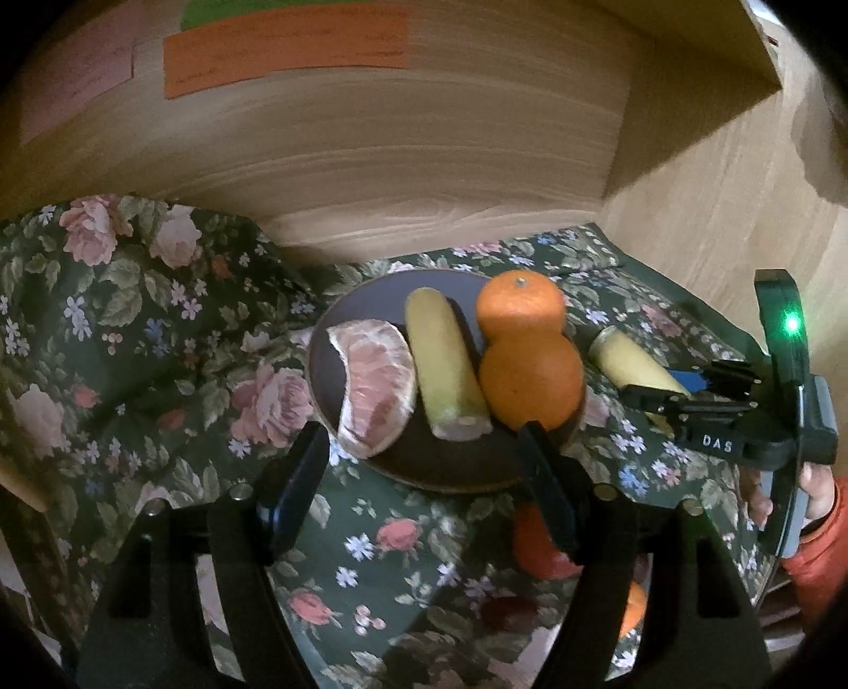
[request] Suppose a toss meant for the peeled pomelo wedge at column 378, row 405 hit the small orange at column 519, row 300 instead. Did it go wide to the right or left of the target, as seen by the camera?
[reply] right
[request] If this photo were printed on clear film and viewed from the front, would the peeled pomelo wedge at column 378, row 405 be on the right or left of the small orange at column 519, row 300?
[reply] left
